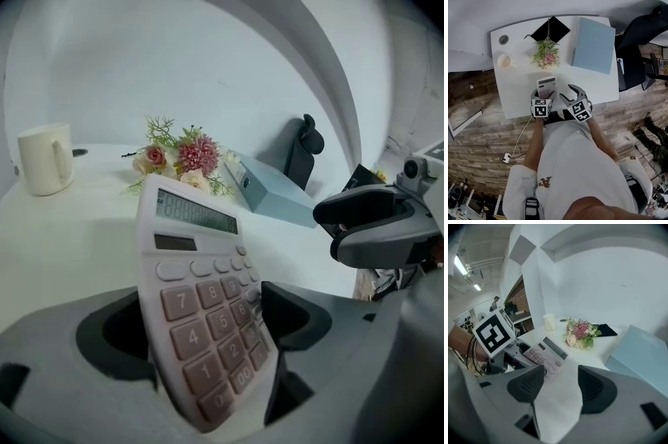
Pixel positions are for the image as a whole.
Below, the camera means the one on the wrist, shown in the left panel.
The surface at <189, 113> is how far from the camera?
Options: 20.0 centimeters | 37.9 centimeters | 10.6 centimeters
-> 37.9 centimeters
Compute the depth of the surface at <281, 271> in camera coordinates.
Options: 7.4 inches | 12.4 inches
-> 7.4 inches
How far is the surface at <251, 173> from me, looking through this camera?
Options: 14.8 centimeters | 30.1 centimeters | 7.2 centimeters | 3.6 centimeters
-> 30.1 centimeters
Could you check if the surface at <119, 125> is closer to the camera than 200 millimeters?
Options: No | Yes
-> No
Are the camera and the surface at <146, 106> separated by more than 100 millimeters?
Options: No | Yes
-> Yes
